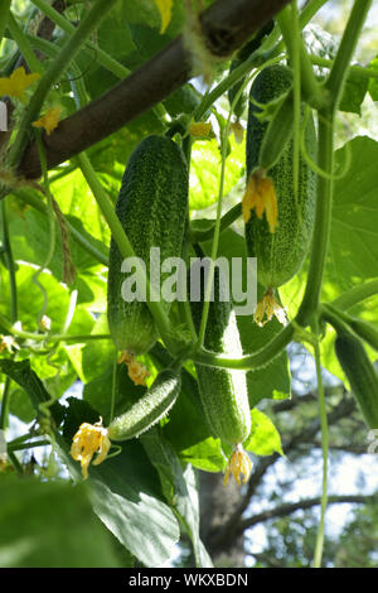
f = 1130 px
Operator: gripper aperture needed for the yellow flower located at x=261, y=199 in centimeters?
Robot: 1.6
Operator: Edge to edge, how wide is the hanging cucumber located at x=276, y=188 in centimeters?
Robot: 3.7
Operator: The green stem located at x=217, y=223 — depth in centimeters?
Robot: 60.8
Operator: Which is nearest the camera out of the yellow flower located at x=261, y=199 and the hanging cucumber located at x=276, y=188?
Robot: yellow flower
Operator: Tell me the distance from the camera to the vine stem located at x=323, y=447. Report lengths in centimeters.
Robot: 54.5
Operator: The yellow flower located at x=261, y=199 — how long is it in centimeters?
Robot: 2.9
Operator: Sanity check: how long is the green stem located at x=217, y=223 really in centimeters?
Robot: 14.7
